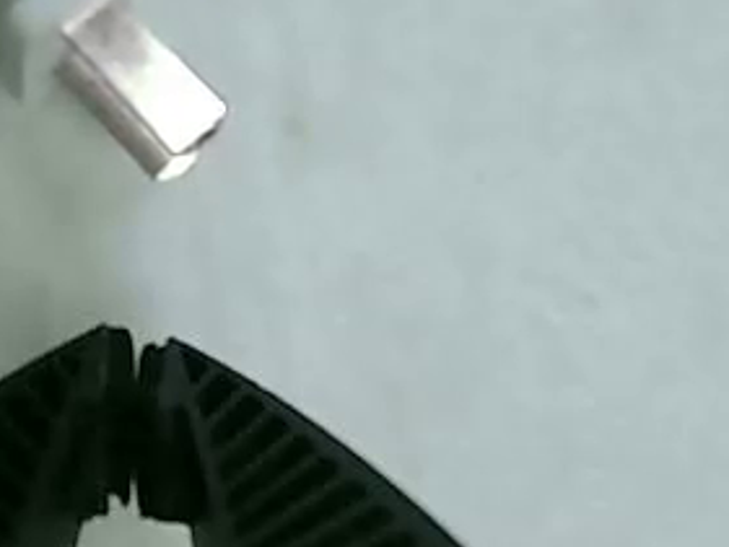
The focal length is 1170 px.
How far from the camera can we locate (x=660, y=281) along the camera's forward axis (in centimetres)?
13.5

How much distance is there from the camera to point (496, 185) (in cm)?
12.8

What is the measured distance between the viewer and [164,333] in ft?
0.407

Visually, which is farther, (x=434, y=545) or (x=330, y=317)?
(x=330, y=317)

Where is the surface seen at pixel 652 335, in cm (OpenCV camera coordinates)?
(3.2, 0.7, 13.6)

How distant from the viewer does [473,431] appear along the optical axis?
0.134 meters

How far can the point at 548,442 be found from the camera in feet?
0.448

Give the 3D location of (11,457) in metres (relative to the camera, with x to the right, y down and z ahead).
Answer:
(-0.032, 0.017, 0.104)

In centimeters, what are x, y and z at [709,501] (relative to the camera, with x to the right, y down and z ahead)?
(3.9, 2.6, 14.3)

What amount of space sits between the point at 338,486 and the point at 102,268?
0.120 feet

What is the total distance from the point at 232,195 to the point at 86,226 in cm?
1.6

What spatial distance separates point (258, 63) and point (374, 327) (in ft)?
0.104

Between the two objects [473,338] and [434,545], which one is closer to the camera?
[434,545]

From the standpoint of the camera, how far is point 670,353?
0.137 m

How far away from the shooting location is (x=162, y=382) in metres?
0.116

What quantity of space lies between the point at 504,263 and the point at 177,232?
36mm

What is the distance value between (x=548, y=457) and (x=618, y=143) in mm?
36

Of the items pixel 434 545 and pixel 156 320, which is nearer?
pixel 434 545

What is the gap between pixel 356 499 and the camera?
0.331 ft

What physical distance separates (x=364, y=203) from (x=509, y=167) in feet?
0.053

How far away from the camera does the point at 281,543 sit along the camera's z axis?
95mm
